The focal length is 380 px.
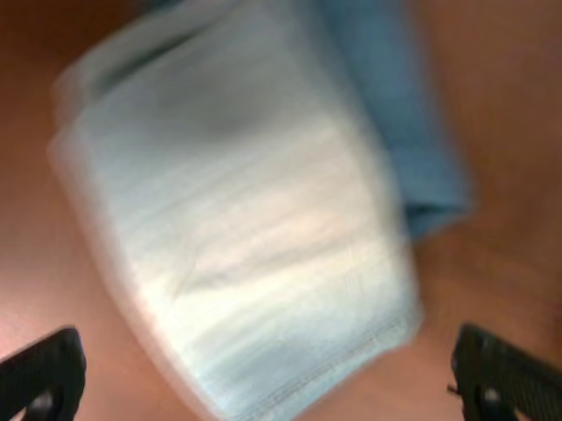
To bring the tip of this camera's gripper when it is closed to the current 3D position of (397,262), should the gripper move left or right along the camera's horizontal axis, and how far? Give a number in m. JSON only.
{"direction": "right", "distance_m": 0.076}

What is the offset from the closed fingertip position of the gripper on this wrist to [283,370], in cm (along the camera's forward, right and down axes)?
(14.8, 0.5, 6.8)

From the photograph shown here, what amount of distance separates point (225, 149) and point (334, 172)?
0.063 meters

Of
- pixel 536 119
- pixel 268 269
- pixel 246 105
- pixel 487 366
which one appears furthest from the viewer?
pixel 536 119

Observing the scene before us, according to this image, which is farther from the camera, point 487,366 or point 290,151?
point 290,151

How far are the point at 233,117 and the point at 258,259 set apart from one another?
0.080 metres

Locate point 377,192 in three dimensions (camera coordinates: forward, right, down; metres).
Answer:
(0.228, 0.057, -0.011)

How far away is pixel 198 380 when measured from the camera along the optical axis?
232 mm

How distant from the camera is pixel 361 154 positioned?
22.4cm

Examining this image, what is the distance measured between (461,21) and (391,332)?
10.31 inches

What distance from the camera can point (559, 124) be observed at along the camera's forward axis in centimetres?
31.1

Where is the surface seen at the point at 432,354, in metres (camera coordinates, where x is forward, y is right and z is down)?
(0.280, 0.111, 0.106)

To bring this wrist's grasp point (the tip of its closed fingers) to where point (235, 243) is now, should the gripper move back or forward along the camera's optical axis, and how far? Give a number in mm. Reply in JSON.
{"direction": "forward", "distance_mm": 119}

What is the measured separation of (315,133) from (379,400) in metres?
0.197

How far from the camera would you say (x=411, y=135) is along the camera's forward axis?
0.813 ft

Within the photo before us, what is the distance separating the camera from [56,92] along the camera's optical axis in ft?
0.971

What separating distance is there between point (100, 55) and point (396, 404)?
0.293 metres

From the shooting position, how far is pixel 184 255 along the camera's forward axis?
21.2 cm

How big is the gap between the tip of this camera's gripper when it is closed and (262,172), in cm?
12.5

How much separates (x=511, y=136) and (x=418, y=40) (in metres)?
0.108

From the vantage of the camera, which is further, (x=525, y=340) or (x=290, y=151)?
(x=525, y=340)

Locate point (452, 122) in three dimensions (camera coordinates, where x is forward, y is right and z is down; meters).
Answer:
(0.307, 0.138, -0.071)

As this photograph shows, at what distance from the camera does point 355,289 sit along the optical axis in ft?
0.769

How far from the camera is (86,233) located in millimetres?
281

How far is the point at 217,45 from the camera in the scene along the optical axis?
197mm

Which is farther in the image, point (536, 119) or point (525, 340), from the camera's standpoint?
point (536, 119)

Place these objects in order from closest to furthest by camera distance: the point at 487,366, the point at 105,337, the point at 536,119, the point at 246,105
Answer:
the point at 487,366 < the point at 246,105 < the point at 105,337 < the point at 536,119
